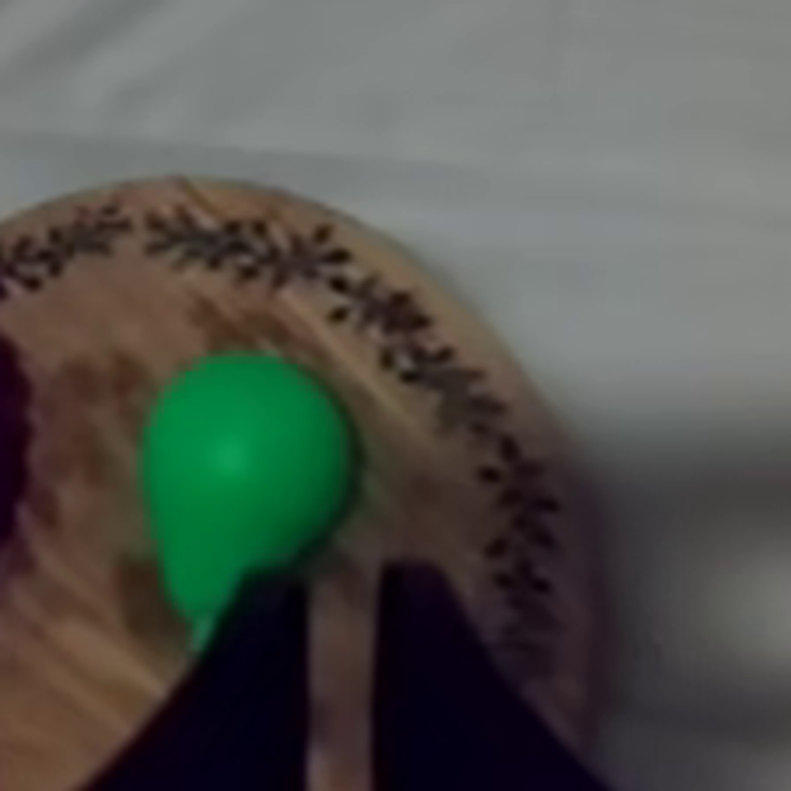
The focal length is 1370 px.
Quick one: depth of the pear (inches)?
=> ~15.3 in
Does the pear have a width larger than 2 in?
=> yes
